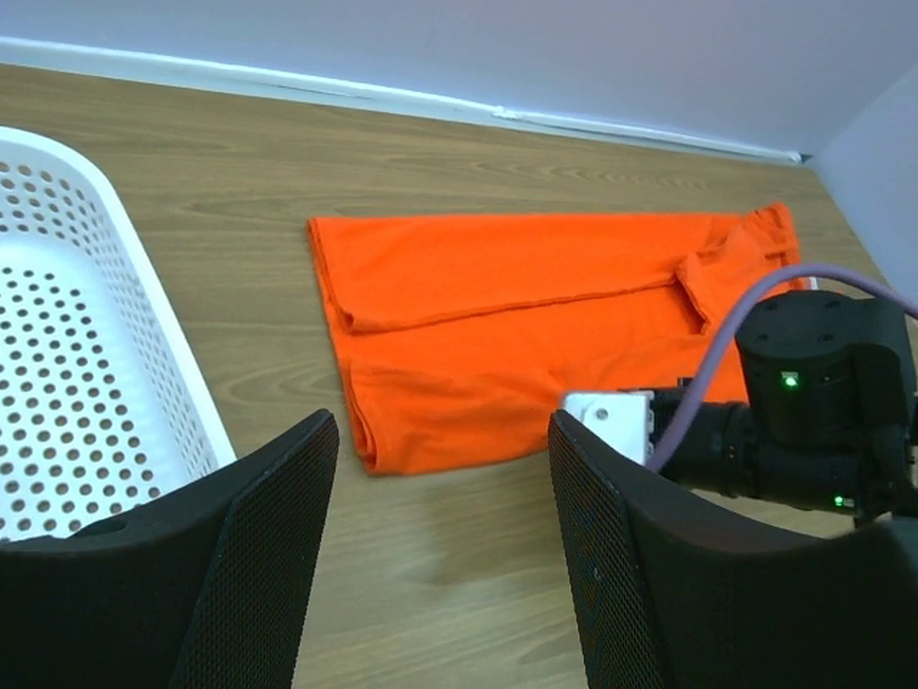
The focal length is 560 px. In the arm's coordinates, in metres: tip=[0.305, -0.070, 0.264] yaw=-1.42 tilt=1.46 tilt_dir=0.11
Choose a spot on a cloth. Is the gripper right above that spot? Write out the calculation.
Cloth: at (469, 319)
Going straight down, the gripper lands at: (325, 582)
Offset right in the picture ≈ 0.096 m
Offset up in the picture ≈ 0.221 m
Picture right, in the arm's axes = (cos(yaw), sin(yaw)) = (cos(-1.42), sin(-1.42)) = (0.150, -0.989)
Picture up, in the arm's axes = (-sin(yaw), cos(yaw)) = (0.989, 0.150)
Move = offset right · picture right + offset up · picture up = 0.096 · (0.150, -0.989) + 0.221 · (0.989, 0.150) = (0.233, -0.062) m
Goal = tip + move = (0.305, -0.070) + (0.233, -0.062) = (0.538, -0.132) m
Length of the move = √(0.233² + (-0.062)²) = 0.241 m
Lined up (within 0.02 m)? 0.241 ≥ 0.02, so no
